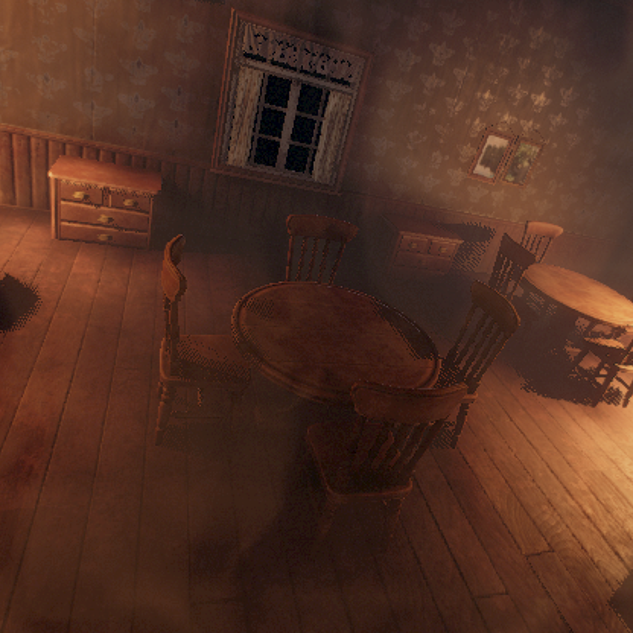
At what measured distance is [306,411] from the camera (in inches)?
139

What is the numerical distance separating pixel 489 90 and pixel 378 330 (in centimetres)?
429

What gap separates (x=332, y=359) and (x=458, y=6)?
15.5 feet

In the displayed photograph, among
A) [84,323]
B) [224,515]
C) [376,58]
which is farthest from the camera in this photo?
[376,58]

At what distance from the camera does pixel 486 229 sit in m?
6.98

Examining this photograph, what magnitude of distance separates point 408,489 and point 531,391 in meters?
2.70

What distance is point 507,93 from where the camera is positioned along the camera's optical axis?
19.7ft

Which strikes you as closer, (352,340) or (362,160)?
(352,340)

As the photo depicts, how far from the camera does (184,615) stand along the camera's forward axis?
7.65ft

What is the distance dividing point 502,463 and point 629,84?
19.0 feet

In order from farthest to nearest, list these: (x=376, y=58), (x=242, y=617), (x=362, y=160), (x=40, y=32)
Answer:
(x=362, y=160)
(x=376, y=58)
(x=40, y=32)
(x=242, y=617)

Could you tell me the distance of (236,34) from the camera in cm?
501

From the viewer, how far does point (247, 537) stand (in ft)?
8.95

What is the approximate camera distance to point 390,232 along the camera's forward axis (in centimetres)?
629

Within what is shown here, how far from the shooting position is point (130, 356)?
12.6 ft

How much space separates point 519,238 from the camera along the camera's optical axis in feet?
23.7

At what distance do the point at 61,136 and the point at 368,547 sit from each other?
497 centimetres

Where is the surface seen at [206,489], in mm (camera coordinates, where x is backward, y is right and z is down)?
(-2946, -632, 1012)

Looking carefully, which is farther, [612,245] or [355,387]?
[612,245]

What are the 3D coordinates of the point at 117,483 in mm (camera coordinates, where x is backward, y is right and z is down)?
(-2866, -1099, 935)

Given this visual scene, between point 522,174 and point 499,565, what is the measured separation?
5466 mm

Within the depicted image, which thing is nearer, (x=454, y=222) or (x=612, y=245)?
(x=454, y=222)

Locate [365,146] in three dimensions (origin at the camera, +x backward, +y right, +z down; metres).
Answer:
(-5.99, 0.64, -2.11)
